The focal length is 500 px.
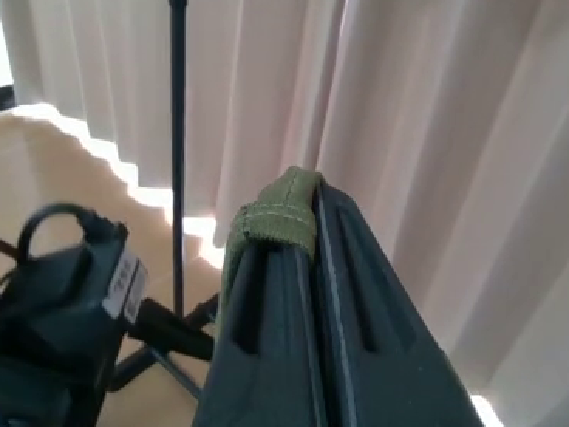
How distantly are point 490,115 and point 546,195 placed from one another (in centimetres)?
15.0

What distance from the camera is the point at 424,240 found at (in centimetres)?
93.6

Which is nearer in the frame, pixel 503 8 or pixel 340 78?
pixel 503 8

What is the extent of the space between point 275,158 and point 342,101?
209 mm

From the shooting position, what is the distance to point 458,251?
2.968ft

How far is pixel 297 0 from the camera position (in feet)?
2.796

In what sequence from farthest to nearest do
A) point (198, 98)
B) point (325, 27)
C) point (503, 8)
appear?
point (198, 98)
point (325, 27)
point (503, 8)

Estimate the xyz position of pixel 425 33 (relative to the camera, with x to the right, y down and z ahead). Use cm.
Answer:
(21.2, -26.9, 76.1)

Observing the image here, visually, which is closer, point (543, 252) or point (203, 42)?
point (543, 252)

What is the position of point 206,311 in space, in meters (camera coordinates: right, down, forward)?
(-0.179, 0.229, 1.162)

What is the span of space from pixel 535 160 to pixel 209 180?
28.54 inches

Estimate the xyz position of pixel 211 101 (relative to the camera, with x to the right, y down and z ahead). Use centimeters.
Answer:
(-15.8, -24.2, 109.4)

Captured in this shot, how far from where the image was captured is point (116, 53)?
1.223 meters

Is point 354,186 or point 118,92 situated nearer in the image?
point 354,186

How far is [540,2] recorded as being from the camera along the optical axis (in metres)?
0.654

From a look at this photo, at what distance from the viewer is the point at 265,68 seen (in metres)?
0.967

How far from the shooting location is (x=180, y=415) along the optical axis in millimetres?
974

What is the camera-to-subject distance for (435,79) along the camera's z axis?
0.794 metres

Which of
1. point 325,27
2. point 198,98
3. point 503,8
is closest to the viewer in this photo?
point 503,8

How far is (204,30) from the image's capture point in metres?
1.003

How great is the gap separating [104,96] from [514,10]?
1029mm

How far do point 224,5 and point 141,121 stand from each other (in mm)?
436

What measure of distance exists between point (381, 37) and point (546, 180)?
1.090 ft
